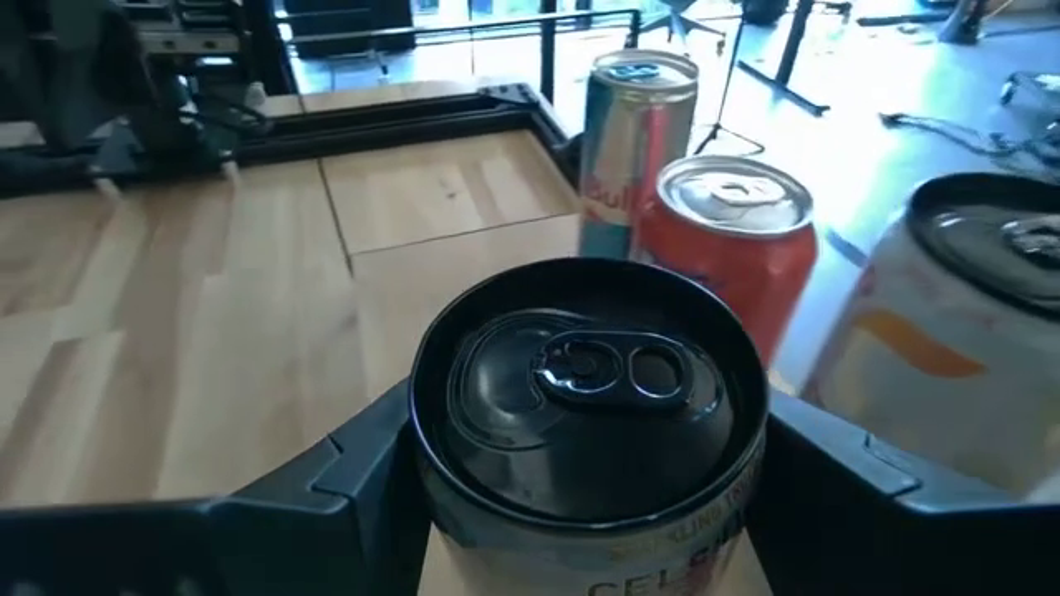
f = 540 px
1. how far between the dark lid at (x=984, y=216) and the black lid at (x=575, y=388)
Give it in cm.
approx 10.8 cm
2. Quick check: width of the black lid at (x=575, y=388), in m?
0.052 m or so.
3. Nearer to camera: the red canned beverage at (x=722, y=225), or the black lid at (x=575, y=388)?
That would be the black lid.
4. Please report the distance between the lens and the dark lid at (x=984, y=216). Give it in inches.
It's 4.7 in away.
